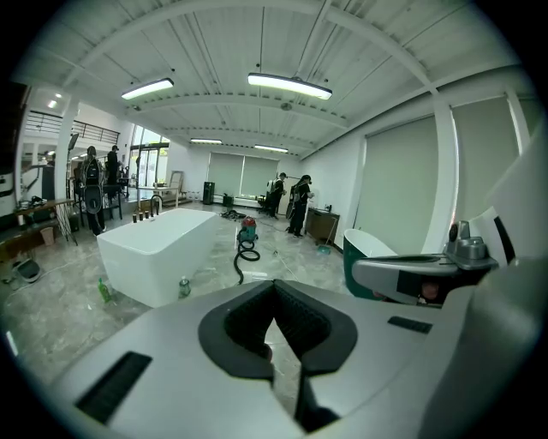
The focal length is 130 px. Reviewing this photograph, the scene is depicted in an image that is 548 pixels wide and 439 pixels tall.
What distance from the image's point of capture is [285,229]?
389.4 centimetres

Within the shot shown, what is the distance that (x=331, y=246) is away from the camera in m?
2.989

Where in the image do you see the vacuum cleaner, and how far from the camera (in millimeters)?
[247, 231], 2576 millimeters

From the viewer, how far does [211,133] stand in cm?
392.5

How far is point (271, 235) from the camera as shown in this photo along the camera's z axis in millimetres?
3222

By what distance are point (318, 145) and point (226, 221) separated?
4.001 m

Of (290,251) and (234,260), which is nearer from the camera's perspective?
(234,260)

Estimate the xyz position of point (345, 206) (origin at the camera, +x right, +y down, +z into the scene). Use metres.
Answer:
(1.666, -0.259, 2.759)

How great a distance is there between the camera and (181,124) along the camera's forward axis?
130.99 inches

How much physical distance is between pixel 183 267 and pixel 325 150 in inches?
182.66

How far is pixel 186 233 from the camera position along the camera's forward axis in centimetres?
116.2

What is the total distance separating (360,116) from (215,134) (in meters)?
4.436

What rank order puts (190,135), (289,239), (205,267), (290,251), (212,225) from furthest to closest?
(190,135) > (289,239) > (290,251) > (212,225) > (205,267)

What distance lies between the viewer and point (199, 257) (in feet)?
4.965

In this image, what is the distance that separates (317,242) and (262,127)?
12.347 ft

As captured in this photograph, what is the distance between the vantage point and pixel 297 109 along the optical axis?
2.237 meters

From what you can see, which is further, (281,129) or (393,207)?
(281,129)

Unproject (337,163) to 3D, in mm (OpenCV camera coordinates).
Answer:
(1744, -1462, 3147)
